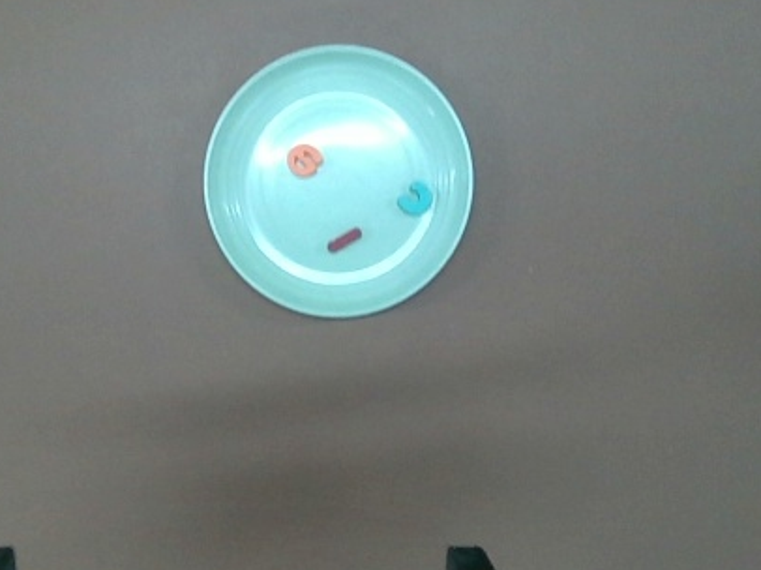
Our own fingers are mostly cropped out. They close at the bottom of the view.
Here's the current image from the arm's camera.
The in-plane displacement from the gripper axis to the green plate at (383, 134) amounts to 8.8 centimetres to the right and 14.4 centimetres up.
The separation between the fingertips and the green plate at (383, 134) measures 43.3 centimetres.
